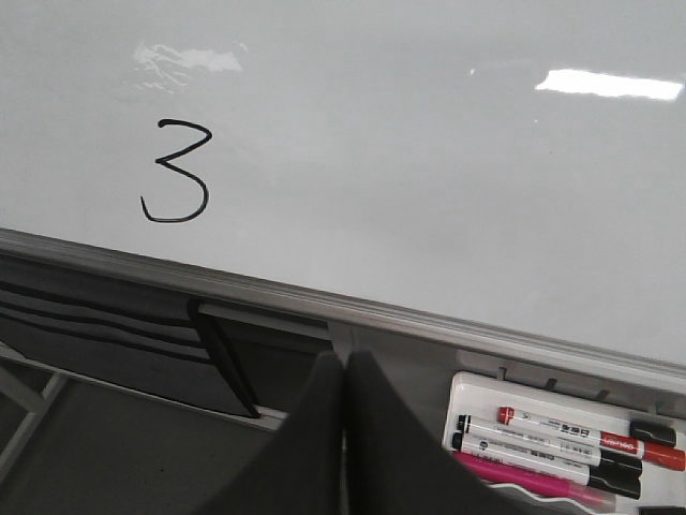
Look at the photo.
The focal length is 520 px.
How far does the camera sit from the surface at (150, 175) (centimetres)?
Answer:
~37.0 cm
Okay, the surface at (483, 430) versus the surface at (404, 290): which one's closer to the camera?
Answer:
The surface at (404, 290)
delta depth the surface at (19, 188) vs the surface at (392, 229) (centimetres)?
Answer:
~7.5 cm
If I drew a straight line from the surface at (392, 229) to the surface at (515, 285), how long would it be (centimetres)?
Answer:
~8.2 cm
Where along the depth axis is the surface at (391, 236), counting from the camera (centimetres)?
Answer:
~33.4 cm
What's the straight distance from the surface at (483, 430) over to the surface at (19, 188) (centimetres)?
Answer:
~41.9 cm
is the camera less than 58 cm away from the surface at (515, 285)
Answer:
Yes
